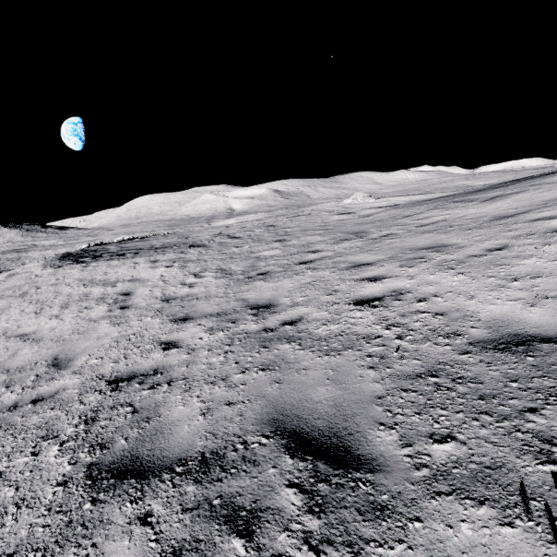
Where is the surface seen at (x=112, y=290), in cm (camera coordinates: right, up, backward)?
(-581, -44, -1041)

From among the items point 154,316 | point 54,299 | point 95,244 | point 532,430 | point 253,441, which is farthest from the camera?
point 95,244

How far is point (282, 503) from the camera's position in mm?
1978

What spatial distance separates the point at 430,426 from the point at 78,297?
11533mm

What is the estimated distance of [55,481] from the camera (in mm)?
2767

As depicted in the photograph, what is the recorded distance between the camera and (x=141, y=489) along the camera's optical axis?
2.41 metres

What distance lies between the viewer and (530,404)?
7.59 ft

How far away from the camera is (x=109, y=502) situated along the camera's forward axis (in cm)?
237

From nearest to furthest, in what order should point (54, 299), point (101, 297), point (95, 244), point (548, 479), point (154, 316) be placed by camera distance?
point (548, 479), point (154, 316), point (101, 297), point (54, 299), point (95, 244)

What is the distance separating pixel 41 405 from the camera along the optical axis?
451 centimetres

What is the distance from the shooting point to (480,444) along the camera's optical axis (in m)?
2.06

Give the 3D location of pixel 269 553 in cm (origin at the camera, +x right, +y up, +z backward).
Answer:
(-5, -157, -170)

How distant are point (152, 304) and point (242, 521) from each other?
24.0ft

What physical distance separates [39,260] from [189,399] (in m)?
23.4

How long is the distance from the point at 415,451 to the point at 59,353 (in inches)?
279

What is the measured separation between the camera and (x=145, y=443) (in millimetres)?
2976

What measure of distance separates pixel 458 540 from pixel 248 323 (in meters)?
4.42

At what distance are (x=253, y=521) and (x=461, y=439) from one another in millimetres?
1562

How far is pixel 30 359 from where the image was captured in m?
6.41

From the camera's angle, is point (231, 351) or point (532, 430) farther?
point (231, 351)

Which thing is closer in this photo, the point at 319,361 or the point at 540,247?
the point at 319,361

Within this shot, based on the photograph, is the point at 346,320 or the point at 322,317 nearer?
the point at 346,320

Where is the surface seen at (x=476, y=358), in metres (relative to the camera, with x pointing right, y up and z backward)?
(2.06, -0.83, -3.05)
